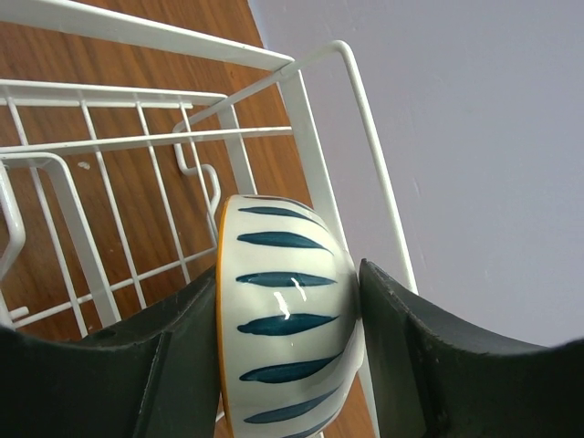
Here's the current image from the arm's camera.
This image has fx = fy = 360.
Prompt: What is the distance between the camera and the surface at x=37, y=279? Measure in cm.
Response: Looking through the camera, the surface at x=37, y=279 is about 17.2 cm away.

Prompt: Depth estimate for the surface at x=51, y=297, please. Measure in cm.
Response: The z-distance from the camera to the surface at x=51, y=297 is 17.5 cm.

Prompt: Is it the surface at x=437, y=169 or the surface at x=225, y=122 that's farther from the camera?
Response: When the surface at x=437, y=169 and the surface at x=225, y=122 are compared by camera distance, the farther is the surface at x=437, y=169.

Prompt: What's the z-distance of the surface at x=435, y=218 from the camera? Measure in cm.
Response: From the lens, the surface at x=435, y=218 is about 32.3 cm away.

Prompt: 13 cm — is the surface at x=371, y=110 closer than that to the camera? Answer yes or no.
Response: no

